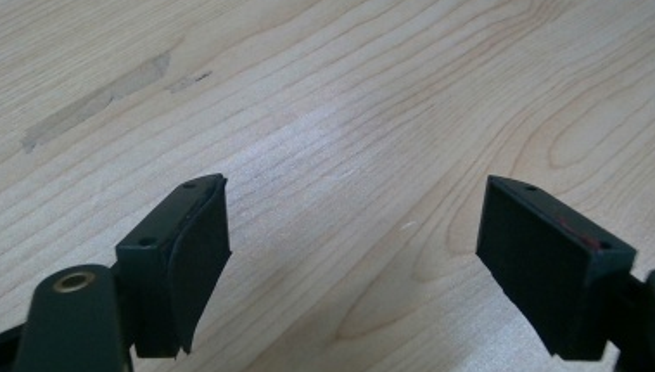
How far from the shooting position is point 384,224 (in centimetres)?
12.8

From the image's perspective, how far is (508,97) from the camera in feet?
0.478

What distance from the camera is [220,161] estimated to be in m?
0.134

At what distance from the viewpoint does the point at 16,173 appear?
130 millimetres

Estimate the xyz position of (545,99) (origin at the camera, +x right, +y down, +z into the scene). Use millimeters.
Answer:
(84, -33, 146)

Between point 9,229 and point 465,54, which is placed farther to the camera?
point 465,54

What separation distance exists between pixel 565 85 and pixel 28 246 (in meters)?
0.204

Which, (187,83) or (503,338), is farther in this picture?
(187,83)

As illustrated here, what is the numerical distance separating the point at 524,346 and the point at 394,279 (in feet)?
0.144

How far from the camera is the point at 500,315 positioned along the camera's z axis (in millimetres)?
120

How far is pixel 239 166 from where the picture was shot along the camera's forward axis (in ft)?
0.439

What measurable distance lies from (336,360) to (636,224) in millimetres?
112

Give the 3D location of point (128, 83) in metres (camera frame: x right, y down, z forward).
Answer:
(-0.078, -0.040, 0.144)

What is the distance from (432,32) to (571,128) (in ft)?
0.214

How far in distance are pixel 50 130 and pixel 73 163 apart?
0.017m

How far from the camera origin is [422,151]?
0.451 feet

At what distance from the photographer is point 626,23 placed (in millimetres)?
159

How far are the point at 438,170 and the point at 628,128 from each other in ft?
0.247

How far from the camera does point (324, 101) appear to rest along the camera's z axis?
14.3 cm

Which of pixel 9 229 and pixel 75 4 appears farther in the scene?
pixel 75 4

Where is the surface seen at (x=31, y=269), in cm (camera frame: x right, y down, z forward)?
(-9.7, 2.7, 12.0)
